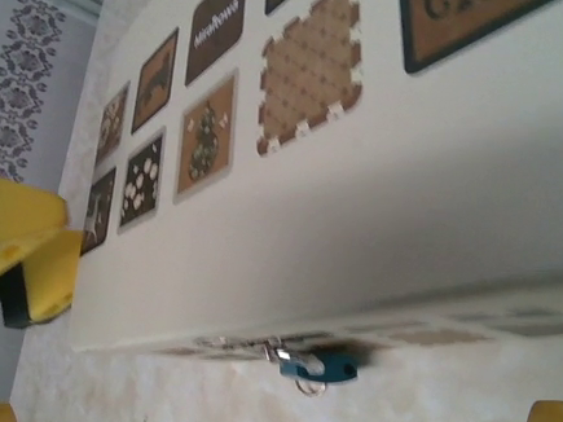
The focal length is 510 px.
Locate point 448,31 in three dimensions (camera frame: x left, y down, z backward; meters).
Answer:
(-0.033, -0.035, -0.103)

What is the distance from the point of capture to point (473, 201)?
88 mm

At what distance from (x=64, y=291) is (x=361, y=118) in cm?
23.1

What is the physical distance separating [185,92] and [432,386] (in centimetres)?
14.2

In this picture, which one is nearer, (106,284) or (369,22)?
(369,22)

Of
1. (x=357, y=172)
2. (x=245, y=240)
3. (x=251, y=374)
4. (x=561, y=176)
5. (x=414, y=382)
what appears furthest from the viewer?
(x=251, y=374)

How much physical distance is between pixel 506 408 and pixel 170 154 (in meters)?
0.145

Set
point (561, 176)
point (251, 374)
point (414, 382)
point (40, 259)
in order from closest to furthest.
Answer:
point (561, 176)
point (414, 382)
point (251, 374)
point (40, 259)

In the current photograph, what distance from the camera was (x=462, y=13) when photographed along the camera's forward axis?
3.97 inches

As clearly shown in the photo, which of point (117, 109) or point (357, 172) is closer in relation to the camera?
point (357, 172)

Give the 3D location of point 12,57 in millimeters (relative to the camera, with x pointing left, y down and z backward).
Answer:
(389, -221, -732)

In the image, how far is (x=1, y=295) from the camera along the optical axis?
0.936 feet

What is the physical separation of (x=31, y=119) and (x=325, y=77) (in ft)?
2.366

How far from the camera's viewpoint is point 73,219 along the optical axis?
0.589m

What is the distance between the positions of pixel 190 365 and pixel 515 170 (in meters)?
0.260

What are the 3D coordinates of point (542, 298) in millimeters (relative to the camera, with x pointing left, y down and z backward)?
(-44, 15, -85)

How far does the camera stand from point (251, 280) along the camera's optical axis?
13.4 centimetres

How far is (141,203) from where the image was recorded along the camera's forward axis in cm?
20.6

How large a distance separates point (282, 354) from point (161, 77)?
0.130 metres

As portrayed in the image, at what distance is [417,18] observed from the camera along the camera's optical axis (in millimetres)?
110

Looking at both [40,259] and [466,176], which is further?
[40,259]

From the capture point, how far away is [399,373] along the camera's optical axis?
0.189 metres

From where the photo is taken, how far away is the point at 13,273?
0.287 metres
